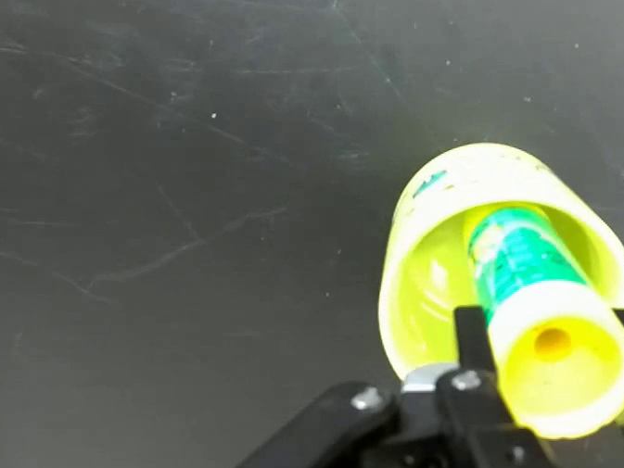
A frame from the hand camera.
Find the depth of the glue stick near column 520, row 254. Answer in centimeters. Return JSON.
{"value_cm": 17.6}
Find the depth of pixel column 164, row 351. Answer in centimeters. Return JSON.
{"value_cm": 34.8}
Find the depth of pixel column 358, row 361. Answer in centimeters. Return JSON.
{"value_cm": 33.5}
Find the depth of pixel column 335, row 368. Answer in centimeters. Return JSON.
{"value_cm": 33.7}
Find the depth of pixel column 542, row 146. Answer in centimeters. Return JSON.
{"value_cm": 29.1}
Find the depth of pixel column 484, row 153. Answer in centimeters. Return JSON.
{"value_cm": 27.3}
